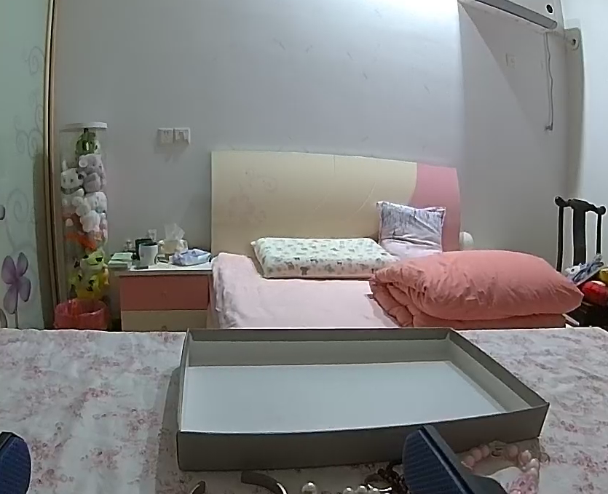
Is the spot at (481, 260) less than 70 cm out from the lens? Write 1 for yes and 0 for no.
0
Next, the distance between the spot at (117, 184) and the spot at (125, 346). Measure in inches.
77.5 in
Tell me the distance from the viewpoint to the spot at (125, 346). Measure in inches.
19.4 in
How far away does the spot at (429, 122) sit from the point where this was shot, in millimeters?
2633 mm
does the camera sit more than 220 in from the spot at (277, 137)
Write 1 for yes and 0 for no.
0
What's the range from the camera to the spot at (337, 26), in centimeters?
241.4 cm
